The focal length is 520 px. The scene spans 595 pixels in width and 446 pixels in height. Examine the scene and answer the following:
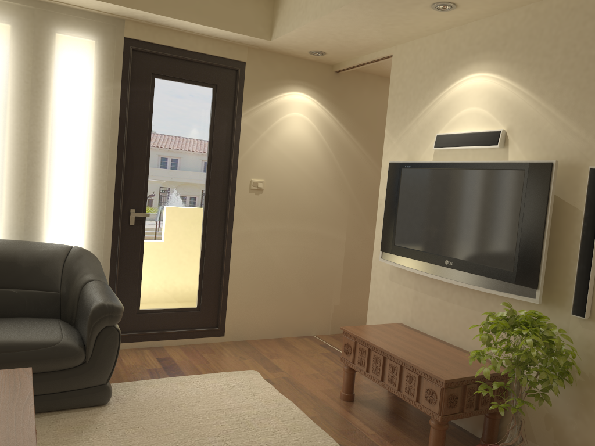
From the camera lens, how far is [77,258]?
365cm

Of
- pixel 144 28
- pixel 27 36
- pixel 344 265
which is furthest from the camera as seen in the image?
pixel 344 265

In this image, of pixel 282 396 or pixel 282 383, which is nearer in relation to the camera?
pixel 282 396

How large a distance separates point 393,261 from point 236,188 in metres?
1.55

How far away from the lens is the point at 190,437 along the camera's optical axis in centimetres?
285

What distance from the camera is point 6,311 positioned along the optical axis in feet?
11.0

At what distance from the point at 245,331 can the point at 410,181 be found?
6.88 feet

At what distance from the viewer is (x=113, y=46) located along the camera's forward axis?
391 centimetres

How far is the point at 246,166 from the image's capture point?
4.54 m

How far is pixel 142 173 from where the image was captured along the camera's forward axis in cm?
415

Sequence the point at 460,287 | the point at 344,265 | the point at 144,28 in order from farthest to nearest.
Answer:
the point at 344,265, the point at 144,28, the point at 460,287

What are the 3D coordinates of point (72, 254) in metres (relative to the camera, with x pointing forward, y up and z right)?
(3.66, -0.22, -1.60)

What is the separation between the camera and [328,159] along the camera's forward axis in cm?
493

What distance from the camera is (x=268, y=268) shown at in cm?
474

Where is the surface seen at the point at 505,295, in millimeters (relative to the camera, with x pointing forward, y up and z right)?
(2911, -412, 1174)

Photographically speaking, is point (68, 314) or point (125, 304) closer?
point (68, 314)

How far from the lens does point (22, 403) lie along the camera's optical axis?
6.73 ft

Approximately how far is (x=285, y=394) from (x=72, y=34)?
3.01 m

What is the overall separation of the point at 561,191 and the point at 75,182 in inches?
129

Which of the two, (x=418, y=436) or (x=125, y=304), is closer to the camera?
(x=418, y=436)

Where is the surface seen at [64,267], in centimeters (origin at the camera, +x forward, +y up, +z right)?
(358, -31, -162)

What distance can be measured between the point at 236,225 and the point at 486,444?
8.65ft

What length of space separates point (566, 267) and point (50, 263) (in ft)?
10.5
